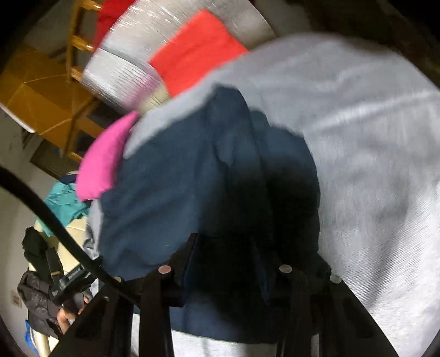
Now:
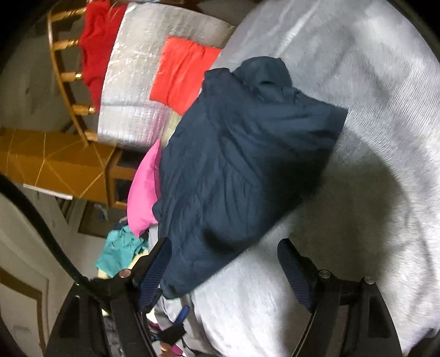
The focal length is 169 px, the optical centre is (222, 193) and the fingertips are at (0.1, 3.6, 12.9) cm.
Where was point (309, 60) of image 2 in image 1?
[343, 174]
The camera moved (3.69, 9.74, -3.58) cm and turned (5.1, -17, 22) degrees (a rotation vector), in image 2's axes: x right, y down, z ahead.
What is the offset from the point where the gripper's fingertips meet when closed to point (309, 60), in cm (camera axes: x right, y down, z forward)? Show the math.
Match in image 1: (343, 174)
Lens distortion: too large to triangulate
Depth ≈ 12.7 cm
Right of the camera ≈ 9.8 cm
Down from the camera ≈ -15.0 cm
Offset = (right, down, depth) - fingertips = (9.8, -15.0, 12.7) - (0.1, 3.6, 12.9) = (9.7, -18.6, -0.2) cm
Would the fingertips close on that exact spot? no
